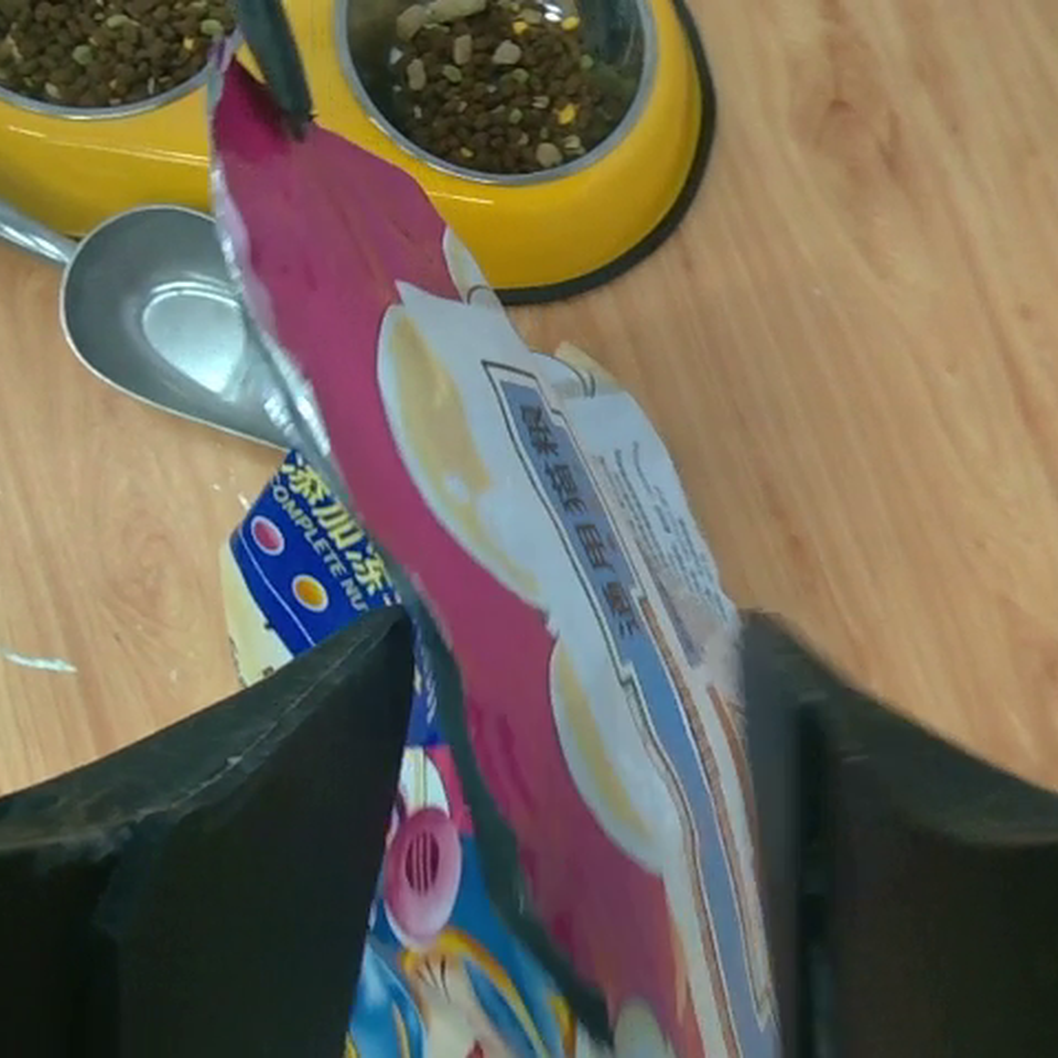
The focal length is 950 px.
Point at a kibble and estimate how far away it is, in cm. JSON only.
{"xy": [78, 54], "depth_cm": 40.3}
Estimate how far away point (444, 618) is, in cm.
13.6
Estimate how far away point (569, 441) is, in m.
0.194
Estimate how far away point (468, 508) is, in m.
0.151
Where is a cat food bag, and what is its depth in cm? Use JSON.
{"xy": [472, 497], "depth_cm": 15.3}
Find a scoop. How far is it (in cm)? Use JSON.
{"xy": [162, 336], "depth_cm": 40.8}
